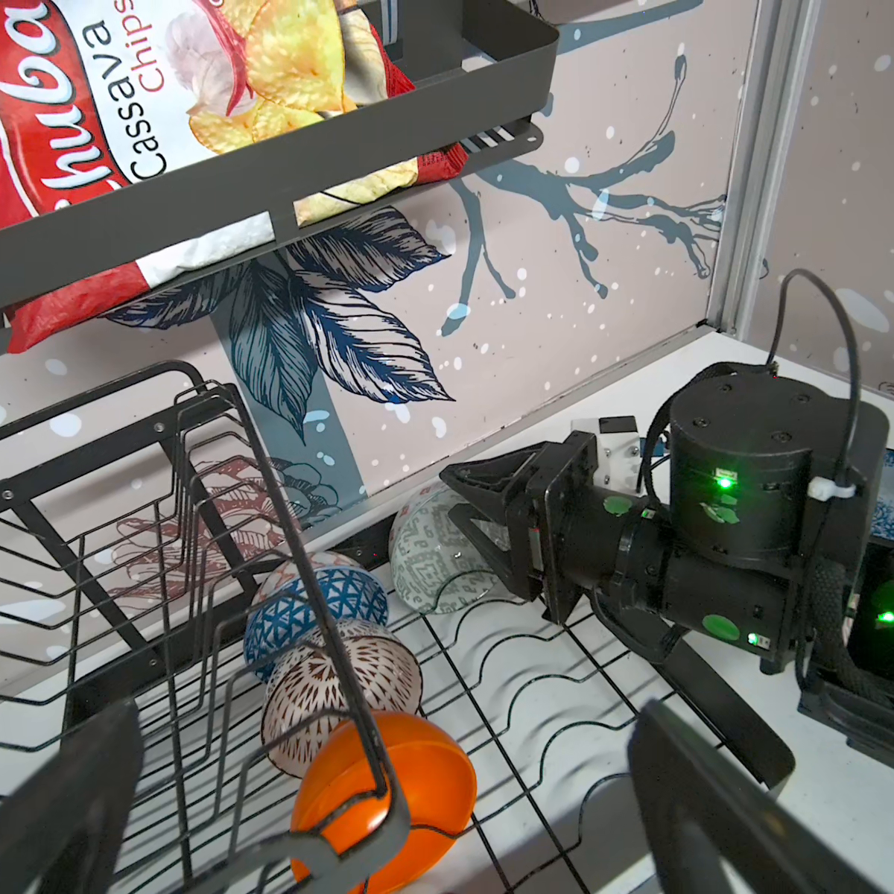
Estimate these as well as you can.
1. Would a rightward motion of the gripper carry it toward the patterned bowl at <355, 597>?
No.
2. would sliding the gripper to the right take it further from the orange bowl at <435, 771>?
No.
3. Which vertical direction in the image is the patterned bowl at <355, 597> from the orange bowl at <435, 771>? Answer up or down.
Up.
